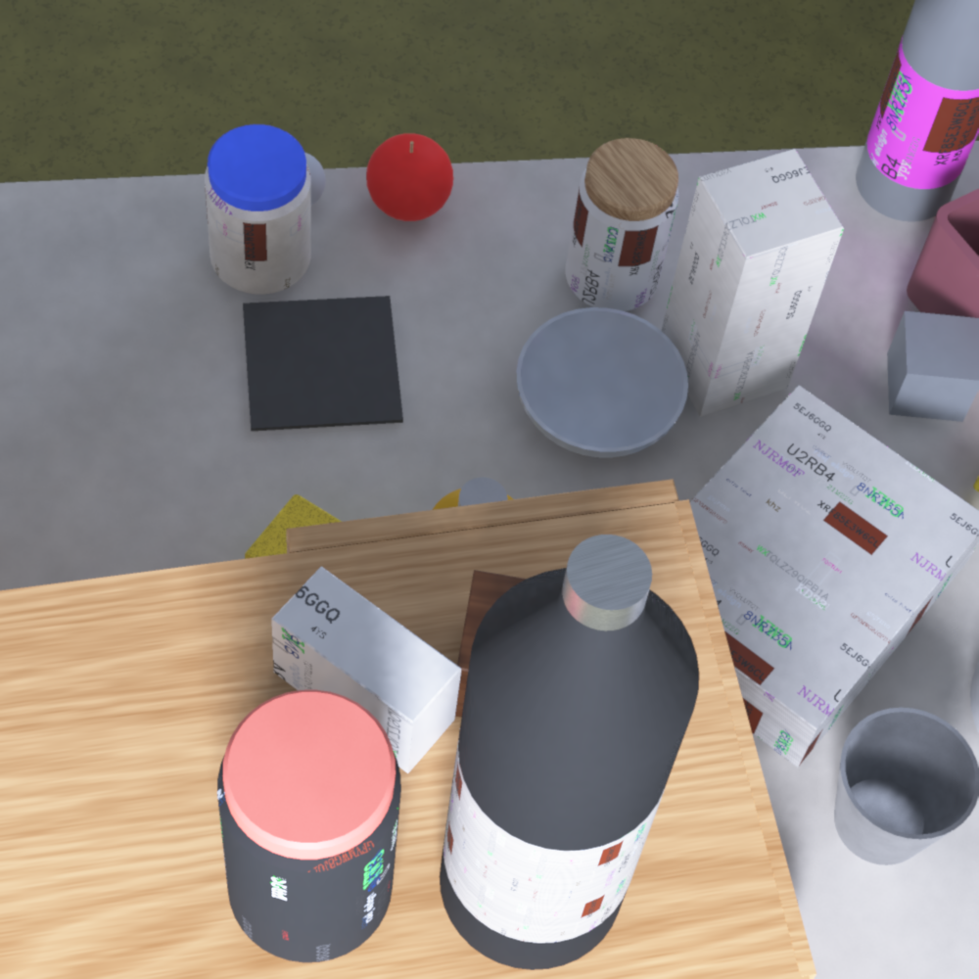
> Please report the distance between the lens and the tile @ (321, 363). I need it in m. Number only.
1.50
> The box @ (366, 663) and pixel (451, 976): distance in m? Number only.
0.15
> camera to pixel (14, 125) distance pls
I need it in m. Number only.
2.36
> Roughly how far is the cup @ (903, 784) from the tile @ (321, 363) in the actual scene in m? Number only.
0.50
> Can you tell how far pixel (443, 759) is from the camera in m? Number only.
1.03
